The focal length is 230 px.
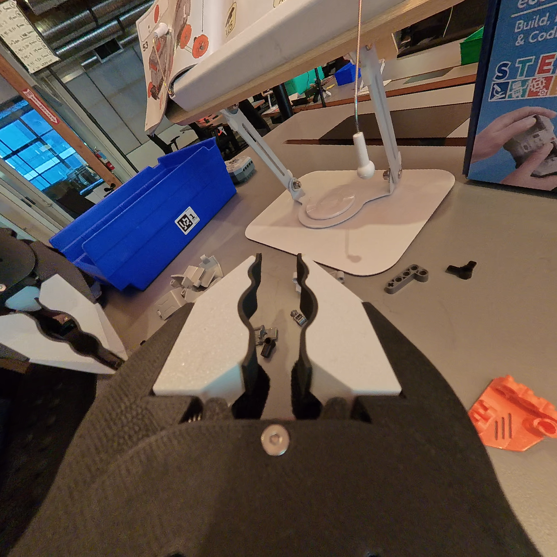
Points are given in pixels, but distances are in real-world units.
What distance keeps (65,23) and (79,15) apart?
272 millimetres

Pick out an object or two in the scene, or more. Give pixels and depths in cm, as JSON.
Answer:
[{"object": "grey angled beam", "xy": [407, 277], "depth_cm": 18.5}, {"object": "grey connector", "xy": [271, 333], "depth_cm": 20.8}, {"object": "booklet", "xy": [180, 45], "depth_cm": 19.9}, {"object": "blue box", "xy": [518, 90], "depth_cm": 16.8}, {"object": "blue bin", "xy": [150, 217], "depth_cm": 33.8}]

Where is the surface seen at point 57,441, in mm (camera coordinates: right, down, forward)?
(-194, 143, 205)

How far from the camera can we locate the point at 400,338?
0.258 feet

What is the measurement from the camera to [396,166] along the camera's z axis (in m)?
0.24

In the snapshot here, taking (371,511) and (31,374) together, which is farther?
(31,374)

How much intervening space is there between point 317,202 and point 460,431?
0.934 feet

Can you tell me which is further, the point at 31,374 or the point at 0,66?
the point at 0,66

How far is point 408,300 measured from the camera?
0.591ft

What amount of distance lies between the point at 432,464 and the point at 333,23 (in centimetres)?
20.0

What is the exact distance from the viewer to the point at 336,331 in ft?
0.27

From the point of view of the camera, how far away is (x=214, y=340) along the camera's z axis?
7.7 centimetres

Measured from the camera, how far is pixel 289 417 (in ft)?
0.53

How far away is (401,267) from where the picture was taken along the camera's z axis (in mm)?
203

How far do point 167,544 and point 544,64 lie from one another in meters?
0.29

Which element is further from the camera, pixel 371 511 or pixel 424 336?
pixel 424 336

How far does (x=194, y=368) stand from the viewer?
0.223ft

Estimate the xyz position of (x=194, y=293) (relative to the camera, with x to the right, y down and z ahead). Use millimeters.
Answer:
(-100, 17, 279)
